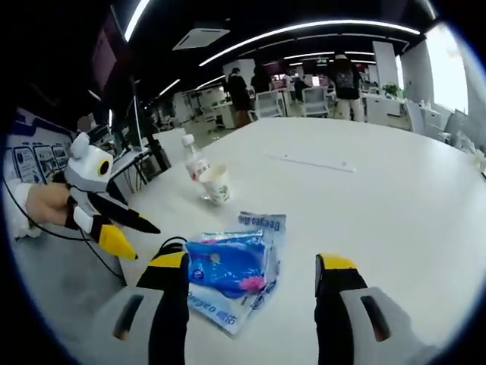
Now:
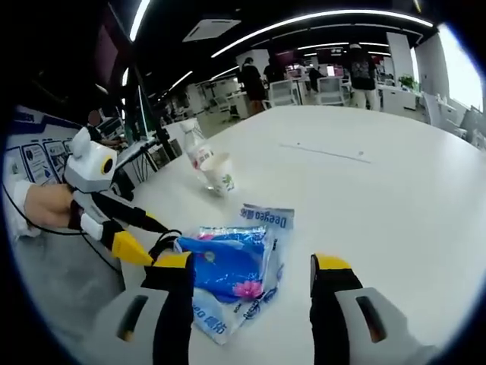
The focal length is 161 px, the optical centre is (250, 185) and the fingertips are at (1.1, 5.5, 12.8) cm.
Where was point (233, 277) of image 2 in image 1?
[237, 274]
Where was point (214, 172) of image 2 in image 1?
[212, 183]
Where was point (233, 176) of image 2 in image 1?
[229, 186]
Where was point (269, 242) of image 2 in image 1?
[267, 243]
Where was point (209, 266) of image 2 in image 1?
[215, 266]
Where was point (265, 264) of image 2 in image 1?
[266, 260]
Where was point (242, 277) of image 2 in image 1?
[246, 273]
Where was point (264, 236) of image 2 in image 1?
[262, 238]
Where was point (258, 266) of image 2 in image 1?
[260, 263]
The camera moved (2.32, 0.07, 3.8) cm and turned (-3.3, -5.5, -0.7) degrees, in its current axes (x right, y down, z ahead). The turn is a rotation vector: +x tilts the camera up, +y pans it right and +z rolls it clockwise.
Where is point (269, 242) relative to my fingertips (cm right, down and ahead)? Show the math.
Same point in image 1: (267, 243)
Lens distortion: small
Without the rotation = (267, 243) rotated by (3.3, 5.5, 0.7) degrees = (282, 234)
Disparity in x = 282 - 269 = 13 px
Pixels from centre = 282 - 250 = 32 px
Depth = (focal length * move right - pixels from centre * move ahead) / disparity = (161 * 2.32 - 32 * 3.8) / 13 = (373.52 - 121.6) / 13 = 251.92 / 13 = 19.4 cm
Right of the camera ~ 2.3 cm
Down from the camera ~ 7.2 cm
From the fingertips = (right, down, depth) - fingertips = (2.3, 7.2, 19.4) - (1.1, 5.5, 12.8) = (1.2, 1.7, 6.6) cm
If I closed now, would that point be between the fingertips? no
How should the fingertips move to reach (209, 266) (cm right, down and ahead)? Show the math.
Same point in image 1: (215, 266)
Lens distortion: large, but it has little effect on this depth
Without the rotation = (215, 266) rotated by (3.3, 5.5, 0.7) degrees = (231, 253)
Disparity in x = 231 - 209 = 22 px
Pixels from centre = 231 - 250 = -19 px
Depth = (focal length * move right - pixels from centre * move ahead) / disparity = (161 * 2.32 - (-19) * 3.8) / 22 = (373.52 - (-72.2)) / 22 = 445.72 / 22 = 20.3 cm
Right of the camera ~ -5.9 cm
Down from the camera ~ 11.5 cm
From the fingertips = (right, down, depth) - fingertips = (-5.9, 11.5, 20.3) - (1.1, 5.5, 12.8) = (-7.0, 6.0, 7.5) cm
If I closed now, would that point be between the fingertips? no
